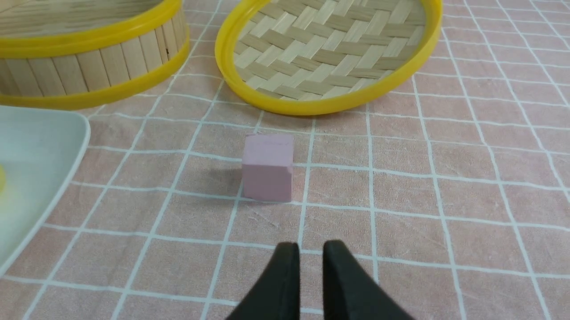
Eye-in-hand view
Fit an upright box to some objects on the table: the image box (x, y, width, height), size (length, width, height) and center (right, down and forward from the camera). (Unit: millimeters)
pink cube: [242, 134, 51, 68], [34, 33, 36], [-11, 7, 290] mm

